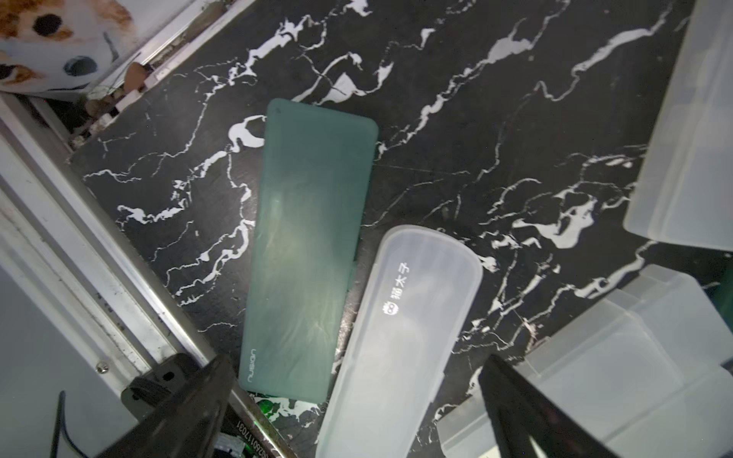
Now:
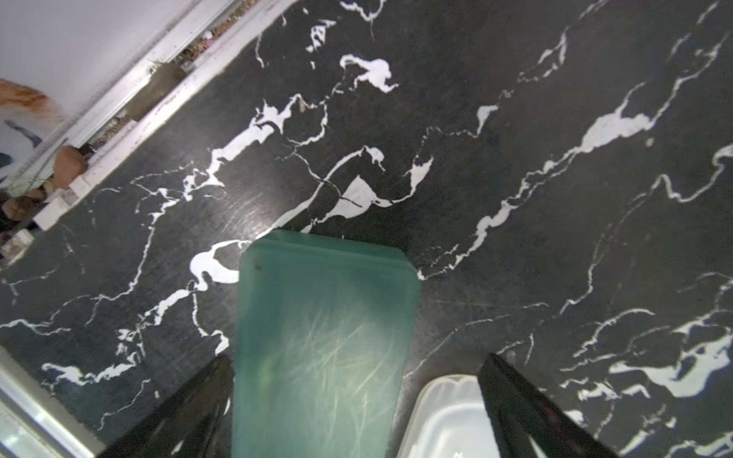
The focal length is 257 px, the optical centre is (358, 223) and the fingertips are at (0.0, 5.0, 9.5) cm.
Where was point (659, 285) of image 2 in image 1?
[542, 161]
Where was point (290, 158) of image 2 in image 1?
[300, 58]
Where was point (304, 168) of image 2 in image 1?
[309, 66]
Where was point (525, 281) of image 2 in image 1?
[454, 154]
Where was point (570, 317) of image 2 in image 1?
[485, 183]
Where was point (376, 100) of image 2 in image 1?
[357, 21]
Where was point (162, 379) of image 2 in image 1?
[201, 221]
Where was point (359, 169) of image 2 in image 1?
[345, 68]
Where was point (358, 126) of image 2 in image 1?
[346, 38]
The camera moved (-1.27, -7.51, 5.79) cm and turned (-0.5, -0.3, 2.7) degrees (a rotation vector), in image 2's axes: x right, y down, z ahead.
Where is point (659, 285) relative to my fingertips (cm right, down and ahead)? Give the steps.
In image 1: (542, 161)
Lens distortion: small
Without the rotation = (542, 161) rotated by (0.5, 0.3, -2.7) degrees = (541, 150)
Parallax in y = 150 - 285 = -135 px
Pixels from centre = 150 - 223 = -73 px
Depth = (focal length · move down - pixels from centre · move ahead) / parallax = (257 · (-7.51) - (-73) · 5.79) / (-135) = (-1930.07 - (-422.67)) / (-135) = -1507.4 / (-135) = 11.2 cm
Right of the camera = (x - centre x) · depth / focal length = (659 - 358) · 11.2 / 257 = 13.1 cm
Down from the camera = (y - centre y) · depth / focal length = (285 - 223) · 11.2 / 257 = 2.7 cm
Offset = (right, down, depth) - fingertips = (13.1, 2.7, 11.2) - (0.0, 5.0, 9.5) = (13.1, -2.3, 1.7) cm
If I closed now, would that point be between the fingertips? no
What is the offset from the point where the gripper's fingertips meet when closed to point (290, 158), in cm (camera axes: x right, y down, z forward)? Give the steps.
In image 1: (300, 58)
Lens distortion: small, but non-square pixels can throw off triangulation
Estimated depth ≈ 11.0 cm
Right of the camera ≈ -2.9 cm
Down from the camera ≈ -2.6 cm
Offset = (right, down, depth) - fingertips = (-2.9, -2.6, 11.0) - (0.0, 5.0, 9.5) = (-2.9, -7.6, 1.5) cm
If I closed now, would that point be between the fingertips? no
